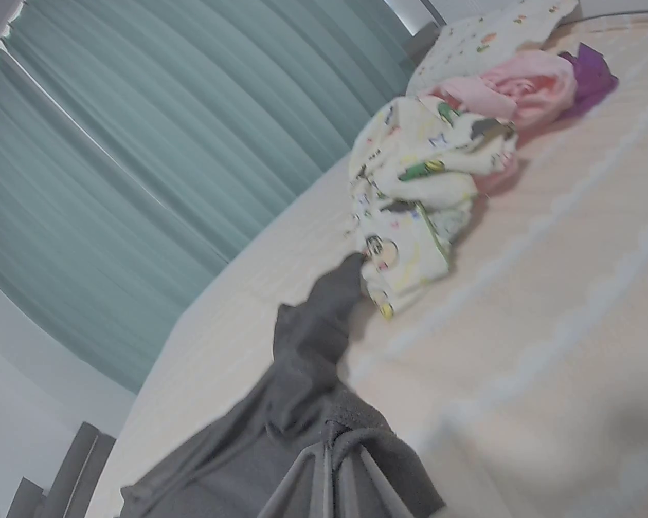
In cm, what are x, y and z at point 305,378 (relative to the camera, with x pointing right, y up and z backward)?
(-1.4, -9.0, -18.8)

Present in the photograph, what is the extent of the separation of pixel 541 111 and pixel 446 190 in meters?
0.162

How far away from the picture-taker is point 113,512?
11.39 inches

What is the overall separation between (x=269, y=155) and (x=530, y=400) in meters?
1.549

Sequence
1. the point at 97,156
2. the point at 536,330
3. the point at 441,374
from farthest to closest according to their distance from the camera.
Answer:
the point at 97,156 → the point at 441,374 → the point at 536,330

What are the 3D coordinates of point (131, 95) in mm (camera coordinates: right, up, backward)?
(-1048, 956, -1199)

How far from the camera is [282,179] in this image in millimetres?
1507

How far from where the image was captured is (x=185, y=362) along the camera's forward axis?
2.000 feet

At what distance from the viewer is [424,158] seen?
0.244m

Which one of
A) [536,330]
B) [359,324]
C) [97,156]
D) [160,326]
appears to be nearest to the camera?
[536,330]

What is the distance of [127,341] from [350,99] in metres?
2.301

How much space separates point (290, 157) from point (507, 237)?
1429 millimetres

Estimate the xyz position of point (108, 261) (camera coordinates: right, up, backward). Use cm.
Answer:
(-144.9, 3.6, -151.5)

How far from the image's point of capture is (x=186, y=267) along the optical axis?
1615mm

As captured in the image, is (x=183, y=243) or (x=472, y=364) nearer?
(x=472, y=364)

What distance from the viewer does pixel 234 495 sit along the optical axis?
0.170m

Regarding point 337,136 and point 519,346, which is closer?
point 519,346

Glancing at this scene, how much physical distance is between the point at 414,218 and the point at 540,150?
0.177 m

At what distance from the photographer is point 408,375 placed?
0.537 ft

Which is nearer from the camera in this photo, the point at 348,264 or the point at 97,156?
the point at 348,264

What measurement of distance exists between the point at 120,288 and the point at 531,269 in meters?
2.148

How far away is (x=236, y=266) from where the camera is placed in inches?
41.61

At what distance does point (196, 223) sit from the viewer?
1.526 m
